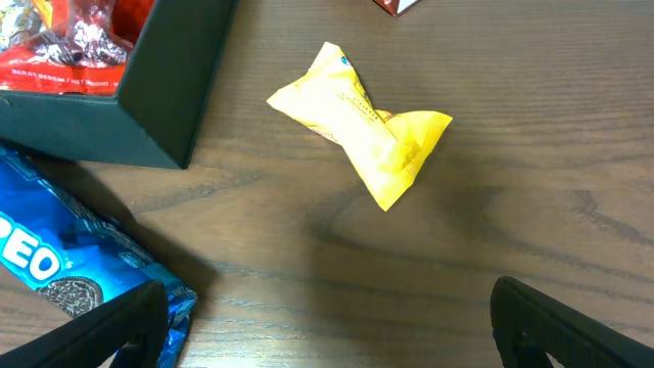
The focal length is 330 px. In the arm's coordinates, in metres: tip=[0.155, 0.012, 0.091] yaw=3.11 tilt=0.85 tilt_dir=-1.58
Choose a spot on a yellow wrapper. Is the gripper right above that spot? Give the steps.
Yellow wrapper: at (386, 141)
Going straight down, the gripper lands at: (328, 317)
Gap right in the image ≈ 0.032 m
Gap up in the image ≈ 0.091 m
Image right, in the arm's axes = (cos(yaw), sin(yaw)) = (cos(3.11), sin(3.11)) = (-1.000, 0.032)
Image up, in the arm's axes = (-sin(yaw), cos(yaw)) = (-0.032, -1.000)
Move = gap right × image right + gap up × image up = 0.032 × (-1.000, 0.032) + 0.091 × (-0.032, -1.000) = (-0.035, -0.090) m
Target = tip + move = (0.155, 0.012) + (-0.035, -0.090) = (0.120, -0.078) m
Distance to move = √((-0.035)² + (-0.090)²) = 0.097 m
Lined up (within 0.02 m)? 0.097 ≥ 0.02, so no
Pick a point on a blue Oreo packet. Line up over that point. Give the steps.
Blue Oreo packet: at (62, 245)
Going straight down, the gripper lands at: (328, 317)
Gap right in the image ≈ -0.136 m
Gap up in the image ≈ 0.032 m
Image right, in the arm's axes = (cos(yaw), sin(yaw)) = (cos(3.11), sin(3.11)) = (-1.000, 0.032)
Image up, in the arm's axes = (-sin(yaw), cos(yaw)) = (-0.032, -1.000)
Move = gap right × image right + gap up × image up = -0.136 × (-1.000, 0.032) + 0.032 × (-0.032, -1.000) = (0.135, -0.036) m
Target = tip + move = (0.155, 0.012) + (0.135, -0.036) = (0.290, -0.024) m
Distance to move = √(0.135² + (-0.036)²) = 0.140 m
Lined up already (within 0.02 m)? 0.140 ≥ 0.02, so no
